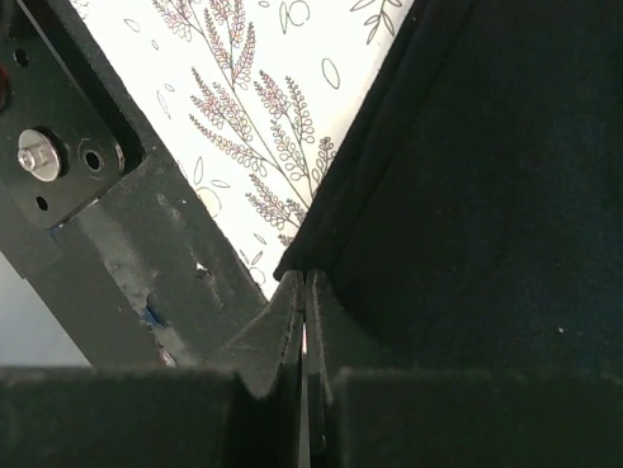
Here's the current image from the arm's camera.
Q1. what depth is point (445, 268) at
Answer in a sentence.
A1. Looking through the camera, point (445, 268) is about 13.7 centimetres away.

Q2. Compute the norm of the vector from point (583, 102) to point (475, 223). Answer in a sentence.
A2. Taking depth into account, point (583, 102) and point (475, 223) are 3.8 centimetres apart.

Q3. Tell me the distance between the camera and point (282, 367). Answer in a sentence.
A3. As far as I can tell, point (282, 367) is 7.8 centimetres from the camera.

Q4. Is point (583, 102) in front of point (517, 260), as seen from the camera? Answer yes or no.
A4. yes

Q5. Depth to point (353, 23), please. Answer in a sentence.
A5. Point (353, 23) has a depth from the camera of 11.7 centimetres.

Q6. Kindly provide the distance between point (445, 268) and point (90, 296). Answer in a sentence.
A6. From point (445, 268) to point (90, 296) it is 15.5 centimetres.

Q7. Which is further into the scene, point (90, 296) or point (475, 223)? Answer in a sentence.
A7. In this photo, of point (90, 296) and point (475, 223), the more distant one is point (90, 296).

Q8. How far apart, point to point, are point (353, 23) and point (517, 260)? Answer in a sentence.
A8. The distance of point (353, 23) from point (517, 260) is about 7.2 centimetres.

